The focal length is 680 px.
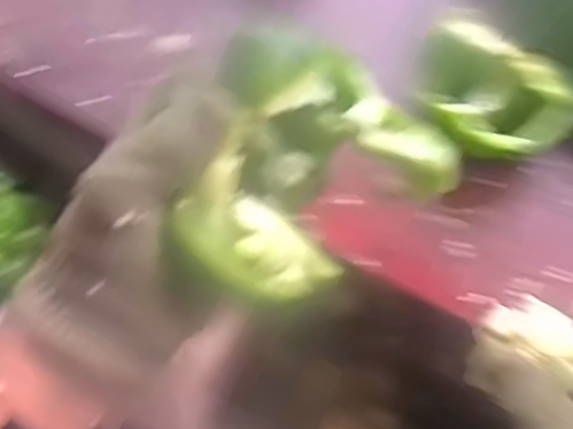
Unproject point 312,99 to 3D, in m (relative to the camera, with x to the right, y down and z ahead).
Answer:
(0.011, -0.047, 0.280)

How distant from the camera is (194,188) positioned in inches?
10.42

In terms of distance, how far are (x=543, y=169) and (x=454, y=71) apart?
97mm

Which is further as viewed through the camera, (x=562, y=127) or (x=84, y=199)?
(x=562, y=127)

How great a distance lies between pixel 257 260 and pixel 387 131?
8.0cm

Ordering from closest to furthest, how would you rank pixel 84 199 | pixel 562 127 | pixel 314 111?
pixel 84 199
pixel 314 111
pixel 562 127

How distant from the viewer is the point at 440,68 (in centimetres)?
45.0

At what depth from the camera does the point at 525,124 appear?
0.436 meters

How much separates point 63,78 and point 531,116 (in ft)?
1.128

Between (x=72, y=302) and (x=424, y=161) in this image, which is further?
(x=424, y=161)

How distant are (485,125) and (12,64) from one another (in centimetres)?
35.4

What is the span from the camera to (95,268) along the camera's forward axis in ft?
0.842

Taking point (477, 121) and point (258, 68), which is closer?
point (258, 68)

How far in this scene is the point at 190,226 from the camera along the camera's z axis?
263 mm

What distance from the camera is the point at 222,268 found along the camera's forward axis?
26.5cm

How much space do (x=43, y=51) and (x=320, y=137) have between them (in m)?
0.329

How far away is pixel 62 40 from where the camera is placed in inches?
20.93

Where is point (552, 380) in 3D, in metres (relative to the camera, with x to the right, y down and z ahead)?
(0.129, 0.080, 0.326)

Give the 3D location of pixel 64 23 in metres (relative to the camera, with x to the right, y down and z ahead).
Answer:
(-0.172, -0.149, 0.538)

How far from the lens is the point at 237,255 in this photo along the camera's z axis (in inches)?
10.43

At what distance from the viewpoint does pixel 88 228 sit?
0.839ft

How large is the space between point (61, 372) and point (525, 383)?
0.216m

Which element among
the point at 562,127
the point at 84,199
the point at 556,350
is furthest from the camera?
the point at 562,127
